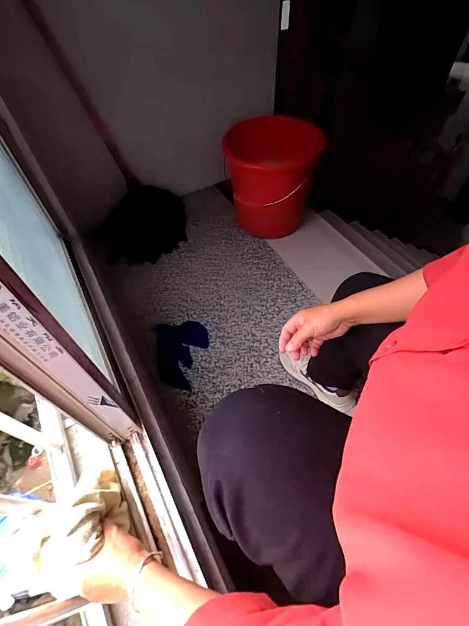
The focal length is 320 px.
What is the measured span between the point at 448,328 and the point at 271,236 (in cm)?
120.2

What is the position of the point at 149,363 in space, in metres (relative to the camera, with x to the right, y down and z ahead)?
(-0.282, 0.168, 1.074)

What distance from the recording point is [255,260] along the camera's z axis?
129.9cm

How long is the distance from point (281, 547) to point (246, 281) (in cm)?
99.5

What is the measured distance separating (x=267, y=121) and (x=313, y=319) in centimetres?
95.5

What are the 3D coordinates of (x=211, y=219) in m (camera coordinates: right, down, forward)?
(-0.103, -0.422, 1.457)

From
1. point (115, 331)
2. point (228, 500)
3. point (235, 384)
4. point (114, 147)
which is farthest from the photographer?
point (114, 147)

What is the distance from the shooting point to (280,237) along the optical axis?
4.500ft

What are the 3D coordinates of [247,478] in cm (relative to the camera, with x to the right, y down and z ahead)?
(1.2, 15.2, 29.9)

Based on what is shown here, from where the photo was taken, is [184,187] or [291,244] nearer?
[291,244]

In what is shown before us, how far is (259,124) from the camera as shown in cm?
115.9

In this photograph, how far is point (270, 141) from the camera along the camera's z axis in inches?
47.26

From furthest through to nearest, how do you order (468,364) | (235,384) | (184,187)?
(184,187) → (235,384) → (468,364)

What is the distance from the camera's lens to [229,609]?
0.289m

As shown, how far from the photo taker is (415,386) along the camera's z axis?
216 millimetres

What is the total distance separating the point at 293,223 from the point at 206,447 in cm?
116.0

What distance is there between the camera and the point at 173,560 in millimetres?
471

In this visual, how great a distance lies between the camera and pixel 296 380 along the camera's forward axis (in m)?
0.998

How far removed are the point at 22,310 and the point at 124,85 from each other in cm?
117.3

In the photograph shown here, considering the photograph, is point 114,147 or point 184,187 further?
point 184,187

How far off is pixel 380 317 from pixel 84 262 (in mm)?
727

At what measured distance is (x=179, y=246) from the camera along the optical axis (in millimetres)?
1366
